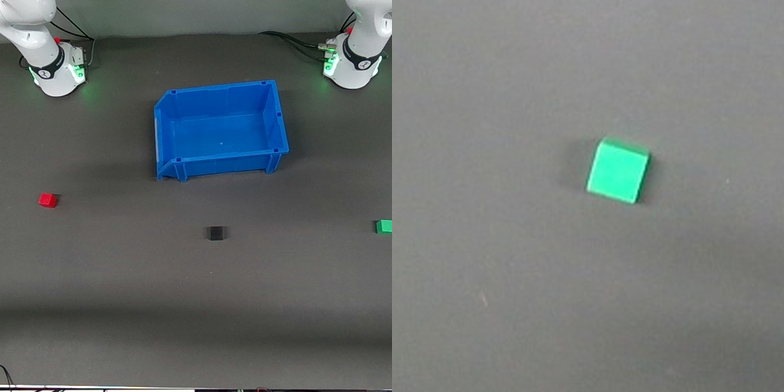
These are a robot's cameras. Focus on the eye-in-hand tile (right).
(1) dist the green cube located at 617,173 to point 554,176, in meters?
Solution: 0.052 m.
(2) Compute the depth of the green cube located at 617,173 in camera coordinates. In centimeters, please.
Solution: 54.4 cm.
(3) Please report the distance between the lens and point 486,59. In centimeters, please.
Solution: 55.7 cm.
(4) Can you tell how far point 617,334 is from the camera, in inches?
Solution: 23.1 in.
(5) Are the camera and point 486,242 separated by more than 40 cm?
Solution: Yes.
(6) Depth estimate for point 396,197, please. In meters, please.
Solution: 0.584 m.
